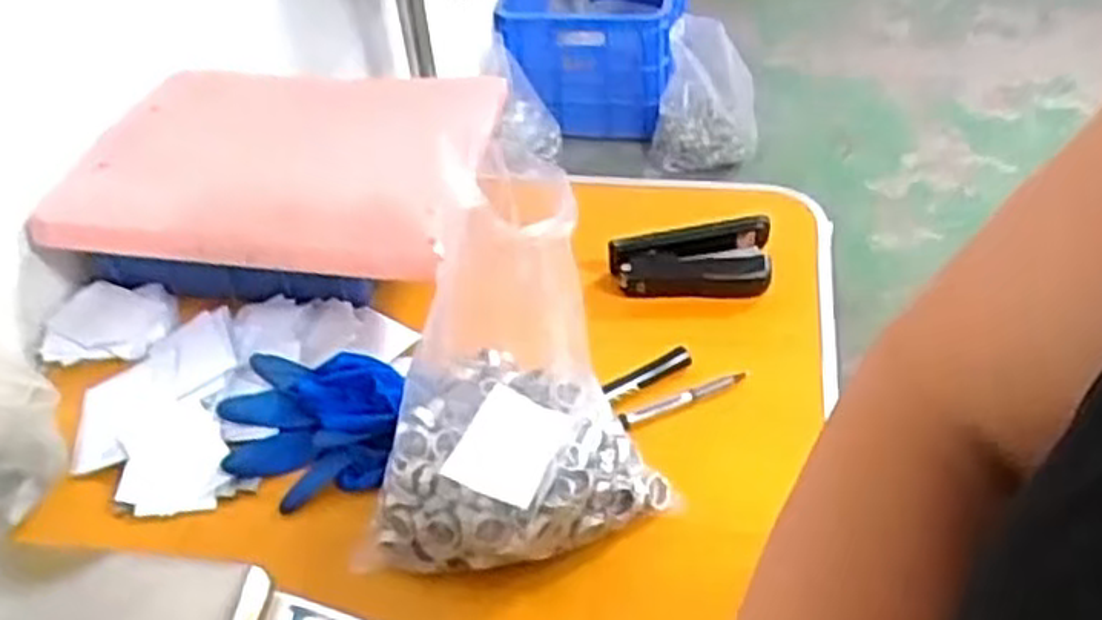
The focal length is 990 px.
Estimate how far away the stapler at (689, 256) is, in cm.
77.4
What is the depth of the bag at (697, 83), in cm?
188.9
